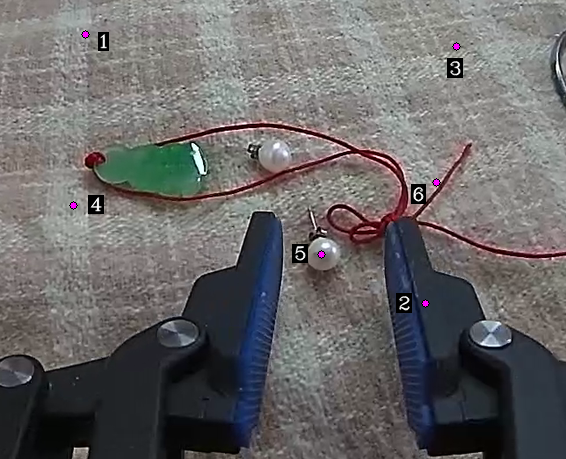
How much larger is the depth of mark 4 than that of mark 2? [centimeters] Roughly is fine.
5 cm
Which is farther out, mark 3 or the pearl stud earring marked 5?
Mark 3
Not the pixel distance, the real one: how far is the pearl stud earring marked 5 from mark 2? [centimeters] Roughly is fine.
5 cm
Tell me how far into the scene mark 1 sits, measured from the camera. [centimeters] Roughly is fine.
16 cm
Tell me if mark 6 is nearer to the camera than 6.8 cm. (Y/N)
N
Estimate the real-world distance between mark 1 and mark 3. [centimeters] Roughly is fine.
13 cm
